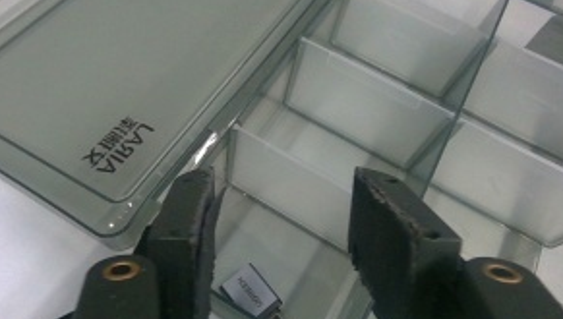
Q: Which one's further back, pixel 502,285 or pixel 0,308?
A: pixel 0,308
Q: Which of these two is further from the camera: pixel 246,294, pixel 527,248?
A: pixel 527,248
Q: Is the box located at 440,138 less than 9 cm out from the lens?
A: no
